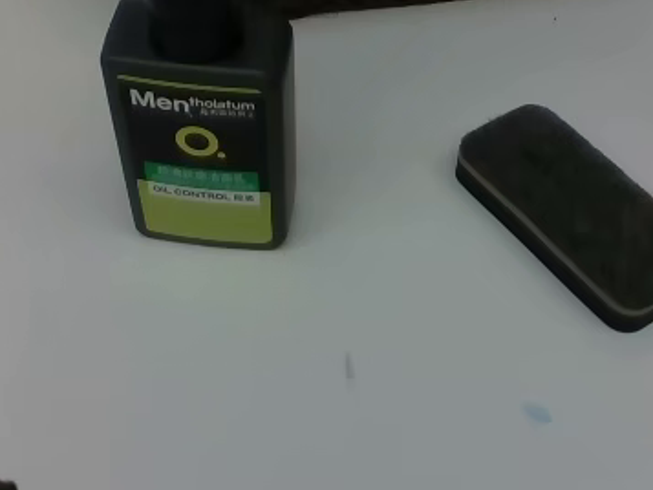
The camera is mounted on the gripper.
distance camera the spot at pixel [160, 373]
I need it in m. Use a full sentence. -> The z-distance from the camera to the spot at pixel [160, 373] is 0.42 meters.
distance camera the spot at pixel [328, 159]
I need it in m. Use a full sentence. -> The z-distance from the camera to the spot at pixel [328, 159] is 0.49 meters.
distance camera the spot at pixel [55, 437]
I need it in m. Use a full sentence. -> The z-distance from the camera to the spot at pixel [55, 437] is 0.40 meters.
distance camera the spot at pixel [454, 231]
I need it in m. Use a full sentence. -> The z-distance from the camera to the spot at pixel [454, 231] is 0.47 meters.
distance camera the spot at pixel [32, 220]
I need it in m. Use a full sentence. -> The z-distance from the camera to the spot at pixel [32, 220] is 0.47 meters.
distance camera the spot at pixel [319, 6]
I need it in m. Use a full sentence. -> The z-distance from the camera to the spot at pixel [319, 6] is 0.54 meters.
